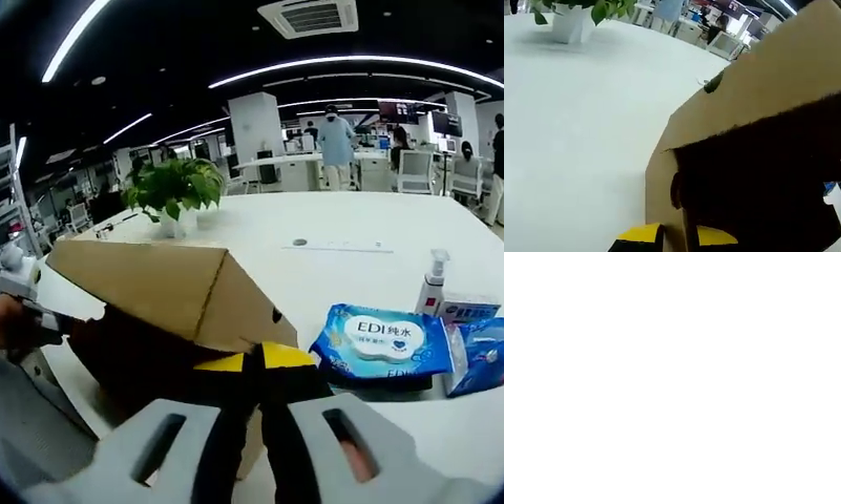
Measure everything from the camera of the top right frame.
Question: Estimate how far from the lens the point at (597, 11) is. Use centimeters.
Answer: 33 cm

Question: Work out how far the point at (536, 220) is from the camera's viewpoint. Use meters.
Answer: 0.12 m

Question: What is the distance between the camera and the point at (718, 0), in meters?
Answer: 2.45 m

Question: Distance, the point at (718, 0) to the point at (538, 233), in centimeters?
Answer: 343 cm

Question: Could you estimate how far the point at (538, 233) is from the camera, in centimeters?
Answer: 11 cm

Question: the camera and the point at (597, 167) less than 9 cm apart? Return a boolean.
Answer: False

